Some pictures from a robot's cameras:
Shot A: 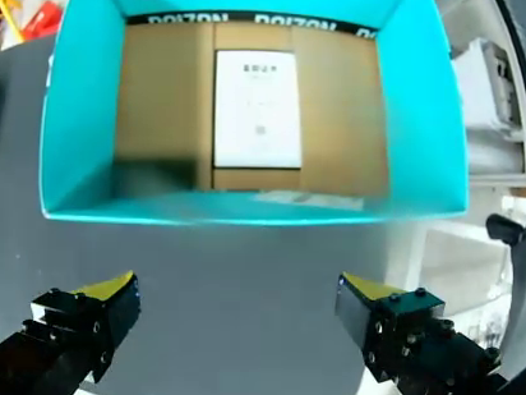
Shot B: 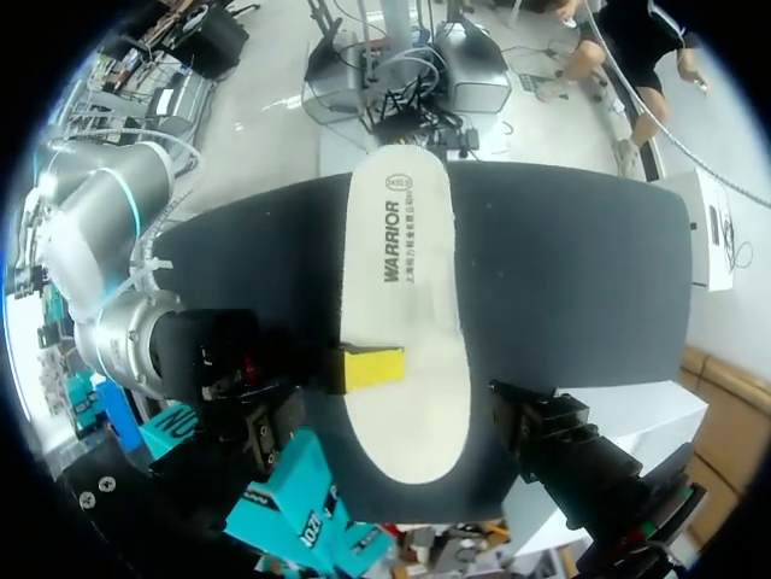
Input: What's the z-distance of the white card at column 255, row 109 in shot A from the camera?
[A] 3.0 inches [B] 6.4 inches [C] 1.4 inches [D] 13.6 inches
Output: D
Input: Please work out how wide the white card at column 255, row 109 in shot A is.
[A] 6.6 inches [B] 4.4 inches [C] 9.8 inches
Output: B
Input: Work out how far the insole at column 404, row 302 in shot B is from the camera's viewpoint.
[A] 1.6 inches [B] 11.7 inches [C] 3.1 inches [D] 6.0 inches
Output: D
